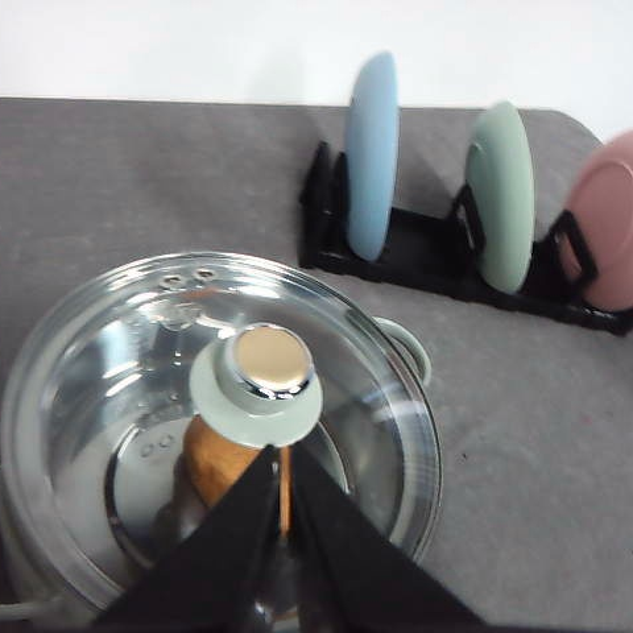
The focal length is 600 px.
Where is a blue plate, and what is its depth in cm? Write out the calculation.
Location: (373, 111)
Opposite edges: (371, 58), (371, 260)
Span in pixels = 260 - 58 = 202 px
Actual span ~ 18.8 cm
Distance = focal length * actual span / span in pixels = 600 * 18.8 / 202 = 55.8 cm
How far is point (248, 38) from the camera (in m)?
0.75
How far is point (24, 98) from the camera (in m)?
0.69
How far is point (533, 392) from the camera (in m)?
0.62
